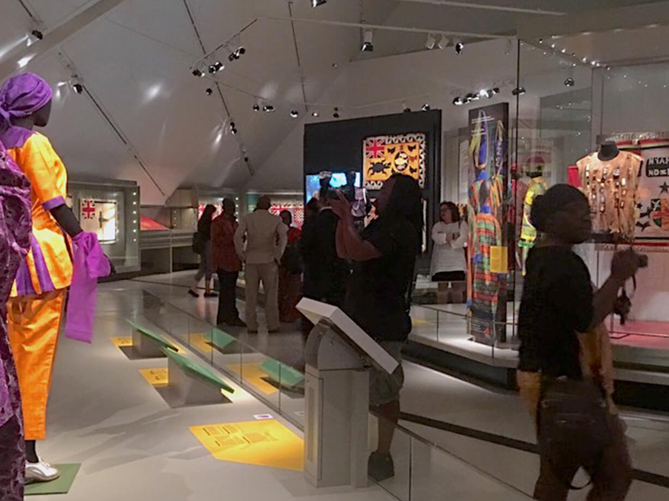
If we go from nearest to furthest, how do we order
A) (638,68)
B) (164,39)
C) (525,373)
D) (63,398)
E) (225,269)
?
(525,373), (63,398), (638,68), (225,269), (164,39)

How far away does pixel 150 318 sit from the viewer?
7.25 m

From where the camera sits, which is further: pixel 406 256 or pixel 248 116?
pixel 248 116

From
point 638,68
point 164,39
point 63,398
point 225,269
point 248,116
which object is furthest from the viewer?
point 248,116

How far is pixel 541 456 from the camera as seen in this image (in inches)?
84.9

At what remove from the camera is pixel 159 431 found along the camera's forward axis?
3665mm

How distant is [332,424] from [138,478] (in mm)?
838

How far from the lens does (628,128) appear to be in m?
6.22

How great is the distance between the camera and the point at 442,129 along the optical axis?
8.52 metres

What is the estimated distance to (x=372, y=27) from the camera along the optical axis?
29.9 feet

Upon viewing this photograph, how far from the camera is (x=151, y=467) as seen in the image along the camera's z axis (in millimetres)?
3132

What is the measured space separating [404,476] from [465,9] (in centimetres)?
633

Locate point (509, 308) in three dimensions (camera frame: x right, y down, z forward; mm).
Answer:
(1453, 481, 6048)

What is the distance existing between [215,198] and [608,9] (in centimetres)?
990

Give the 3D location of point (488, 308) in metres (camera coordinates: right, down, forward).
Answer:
(1.31, 0.50, 6.21)

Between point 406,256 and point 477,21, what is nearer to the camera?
point 406,256

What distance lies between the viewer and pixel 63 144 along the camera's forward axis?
8.97 metres

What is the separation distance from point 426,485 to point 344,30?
9.00 meters

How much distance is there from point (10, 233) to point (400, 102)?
9.20 m

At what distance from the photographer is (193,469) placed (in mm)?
3121

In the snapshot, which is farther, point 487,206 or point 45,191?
point 487,206

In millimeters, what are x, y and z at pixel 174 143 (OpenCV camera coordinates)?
(-2450, -1645, 11157)

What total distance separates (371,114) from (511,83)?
224cm
